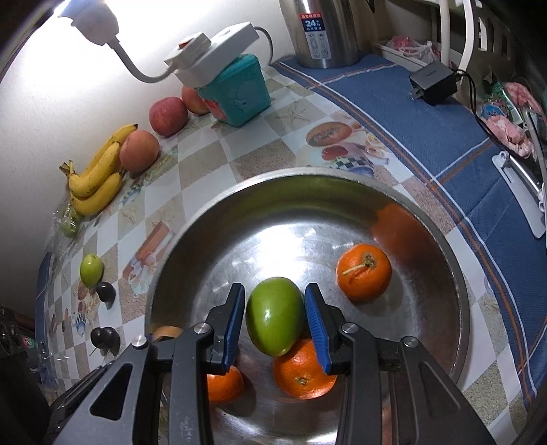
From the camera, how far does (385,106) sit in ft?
0.666

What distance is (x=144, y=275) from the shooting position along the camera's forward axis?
0.674 ft

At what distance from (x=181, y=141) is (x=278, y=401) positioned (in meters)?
0.362

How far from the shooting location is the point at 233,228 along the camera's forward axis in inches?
6.98

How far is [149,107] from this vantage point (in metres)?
0.319

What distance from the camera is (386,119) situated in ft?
0.636

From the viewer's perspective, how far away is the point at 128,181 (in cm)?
31.0

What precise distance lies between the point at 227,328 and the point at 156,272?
0.112 m

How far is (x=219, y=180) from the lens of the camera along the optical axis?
0.726ft

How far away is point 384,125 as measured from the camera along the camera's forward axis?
190mm

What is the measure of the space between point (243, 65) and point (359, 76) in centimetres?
19.3

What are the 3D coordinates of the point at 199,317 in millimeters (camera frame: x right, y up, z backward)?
(-63, -71, -165)

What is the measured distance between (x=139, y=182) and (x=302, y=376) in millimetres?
344

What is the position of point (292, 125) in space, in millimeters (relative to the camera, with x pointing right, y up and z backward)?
(25, 133, -228)

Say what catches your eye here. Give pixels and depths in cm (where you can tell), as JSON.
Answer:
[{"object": "black charger", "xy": [432, 84]}, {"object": "steel bowl", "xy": [342, 185], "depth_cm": 14.4}, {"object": "orange", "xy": [303, 371], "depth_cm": 9.8}, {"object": "green mango", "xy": [275, 315], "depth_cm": 10.8}]

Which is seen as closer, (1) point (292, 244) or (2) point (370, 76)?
(1) point (292, 244)

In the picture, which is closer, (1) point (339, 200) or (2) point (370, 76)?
(1) point (339, 200)

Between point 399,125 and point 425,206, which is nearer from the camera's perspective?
point 425,206
